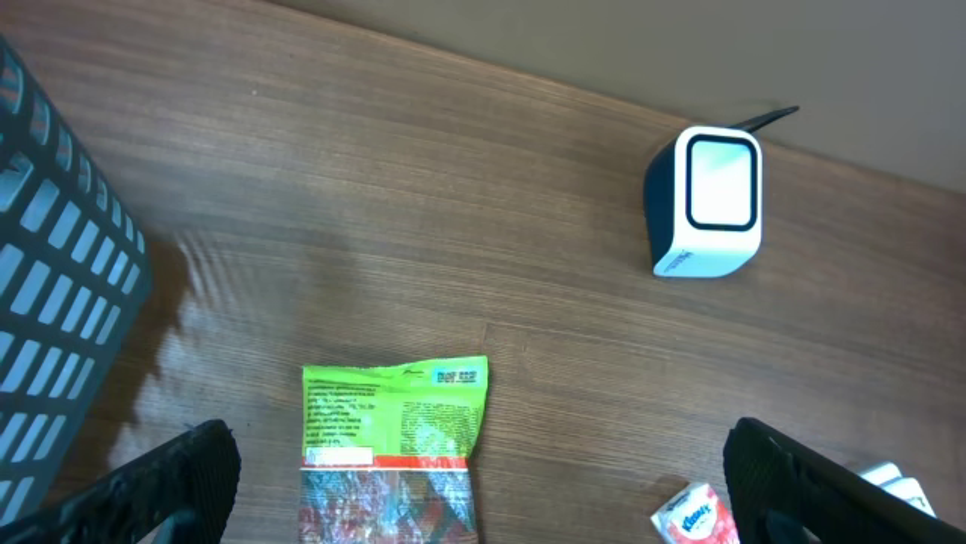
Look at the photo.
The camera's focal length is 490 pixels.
my fingertips and the green snack bag @ <394, 416>: how far apart?
About 11.2 in.
How far forward, along the gripper's axis, is the white barcode scanner @ <702, 179> from the tips of the jaws?
Approx. 13.8 in.
Do we move right or left to line up with the white barcode scanner @ <702, 179>?
Right, judging by the image.
